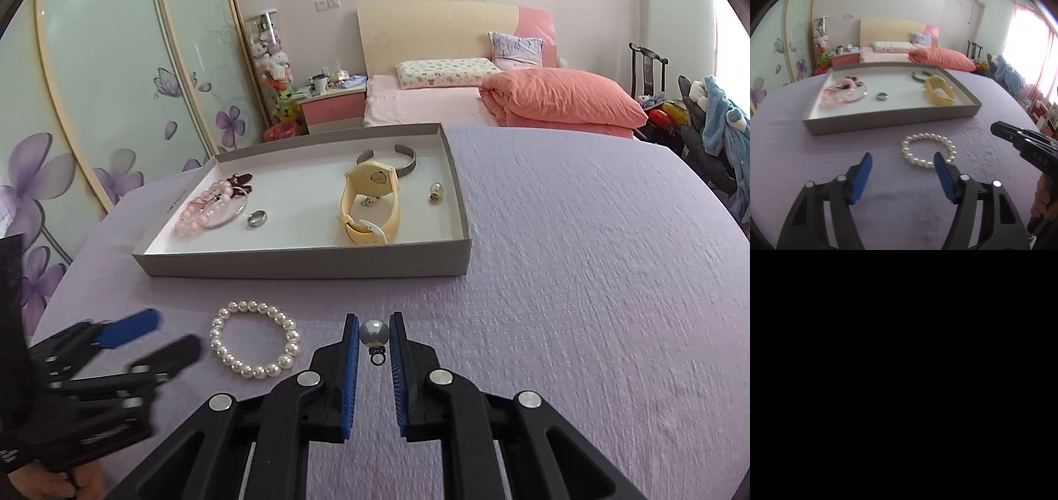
[INFO] point (968,161) / point (831,148) distance (cm): 20.4
[INFO] point (968,161) camera depth (cm): 15.7
[INFO] point (824,110) camera range (cm): 18.3
